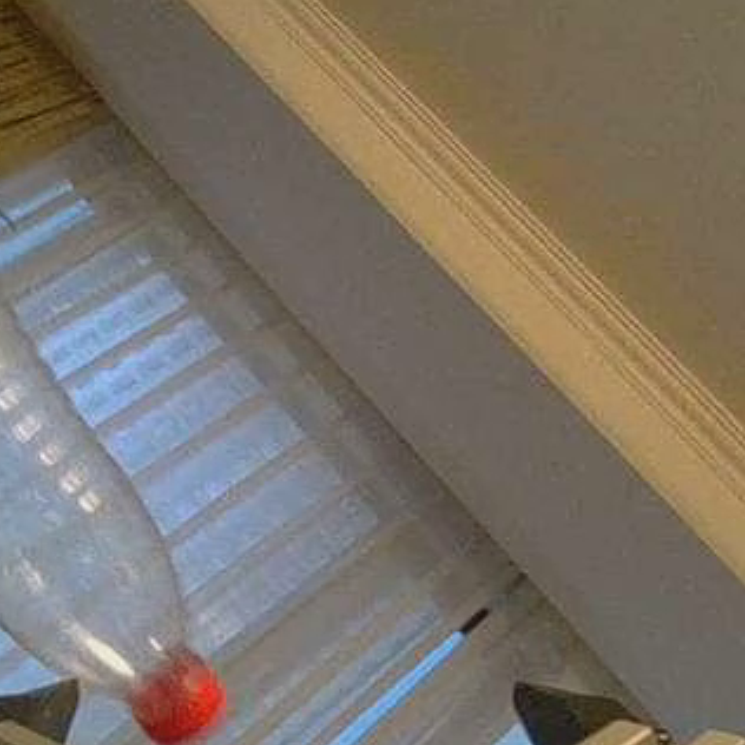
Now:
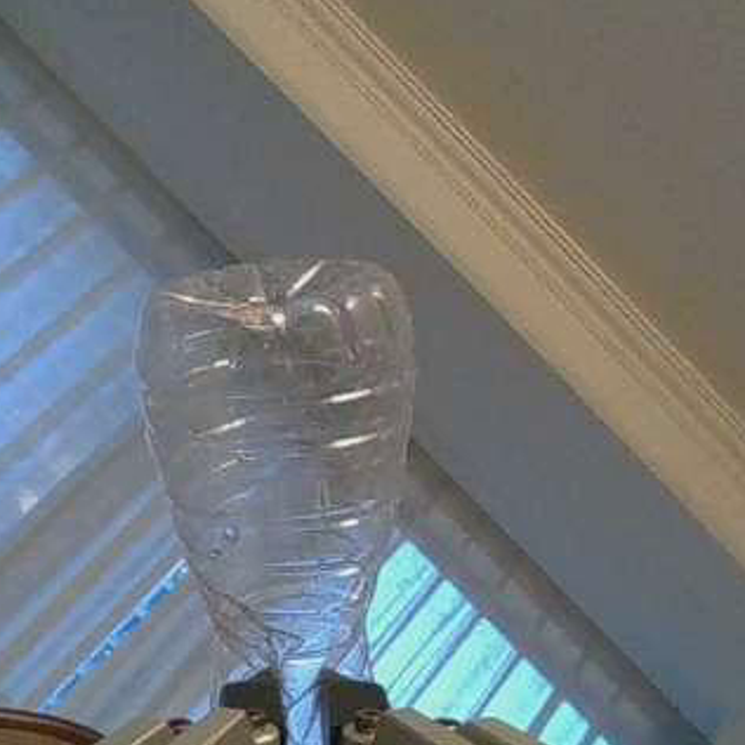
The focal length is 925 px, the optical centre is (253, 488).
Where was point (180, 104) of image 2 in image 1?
[367, 299]
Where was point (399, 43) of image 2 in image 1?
[589, 251]
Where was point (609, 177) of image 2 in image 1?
out of view
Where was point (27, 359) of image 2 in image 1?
[198, 527]
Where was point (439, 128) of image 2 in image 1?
[627, 333]
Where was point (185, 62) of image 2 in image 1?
[375, 262]
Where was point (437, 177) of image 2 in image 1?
[623, 380]
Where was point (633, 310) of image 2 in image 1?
out of view
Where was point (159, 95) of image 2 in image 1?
[347, 289]
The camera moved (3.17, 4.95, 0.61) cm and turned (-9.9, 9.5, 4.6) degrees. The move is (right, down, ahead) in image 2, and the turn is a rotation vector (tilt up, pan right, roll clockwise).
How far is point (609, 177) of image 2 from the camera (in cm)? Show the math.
Same point in image 1: out of view, so can't triangulate
Depth: about 186.3 cm
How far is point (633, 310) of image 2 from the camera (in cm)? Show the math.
Same point in image 1: out of view, so can't triangulate
Depth: about 203.9 cm
